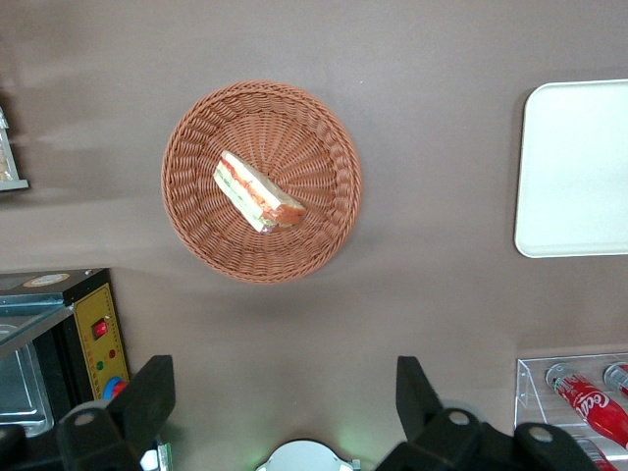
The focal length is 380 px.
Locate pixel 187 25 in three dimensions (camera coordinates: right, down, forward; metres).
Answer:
(-0.188, -0.315, 0.552)

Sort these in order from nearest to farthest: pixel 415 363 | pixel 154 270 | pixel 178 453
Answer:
pixel 415 363 → pixel 154 270 → pixel 178 453

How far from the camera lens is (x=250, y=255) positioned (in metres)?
0.615

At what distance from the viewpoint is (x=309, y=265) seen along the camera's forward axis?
0.582 metres

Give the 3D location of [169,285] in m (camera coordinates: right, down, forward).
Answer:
(-0.252, 0.076, 0.650)

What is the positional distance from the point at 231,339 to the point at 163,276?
0.159m

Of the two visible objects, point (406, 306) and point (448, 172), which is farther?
point (406, 306)

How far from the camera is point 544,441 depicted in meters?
0.093

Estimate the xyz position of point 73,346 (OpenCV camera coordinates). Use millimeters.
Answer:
(-348, 152, 541)

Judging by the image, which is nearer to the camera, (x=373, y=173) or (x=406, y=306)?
(x=373, y=173)

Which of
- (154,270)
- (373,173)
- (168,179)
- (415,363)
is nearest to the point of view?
(415,363)

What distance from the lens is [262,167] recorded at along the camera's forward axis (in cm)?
58.8

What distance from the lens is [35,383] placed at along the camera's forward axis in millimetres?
559

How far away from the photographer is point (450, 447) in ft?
0.302

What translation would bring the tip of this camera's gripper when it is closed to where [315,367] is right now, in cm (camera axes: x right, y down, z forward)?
(1.0, 17.4, 51.5)

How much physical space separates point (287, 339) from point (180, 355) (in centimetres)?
19.7

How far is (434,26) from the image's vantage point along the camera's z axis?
543mm

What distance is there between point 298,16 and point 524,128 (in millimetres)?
372

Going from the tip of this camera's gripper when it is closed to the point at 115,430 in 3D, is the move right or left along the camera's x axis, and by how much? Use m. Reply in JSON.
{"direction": "left", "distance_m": 0.042}

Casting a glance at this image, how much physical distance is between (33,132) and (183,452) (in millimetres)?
624

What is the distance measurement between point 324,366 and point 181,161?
1.378 ft

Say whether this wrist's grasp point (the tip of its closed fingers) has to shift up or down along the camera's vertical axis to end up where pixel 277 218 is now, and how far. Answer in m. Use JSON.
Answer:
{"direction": "up", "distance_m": 0.082}

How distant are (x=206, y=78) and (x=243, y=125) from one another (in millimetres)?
87

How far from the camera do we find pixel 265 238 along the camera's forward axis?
2.023ft

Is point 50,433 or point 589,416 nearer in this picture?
point 50,433

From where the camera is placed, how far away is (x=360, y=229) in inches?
24.25

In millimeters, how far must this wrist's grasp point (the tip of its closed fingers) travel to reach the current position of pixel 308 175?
453
